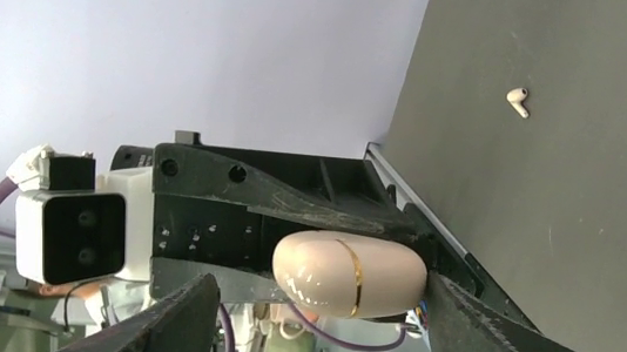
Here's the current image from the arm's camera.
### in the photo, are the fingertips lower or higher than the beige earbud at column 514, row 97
Lower

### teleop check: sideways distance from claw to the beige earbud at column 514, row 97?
18.0 centimetres right

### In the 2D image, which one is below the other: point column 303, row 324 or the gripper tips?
Point column 303, row 324

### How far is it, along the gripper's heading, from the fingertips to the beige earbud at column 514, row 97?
Around 29.4 centimetres

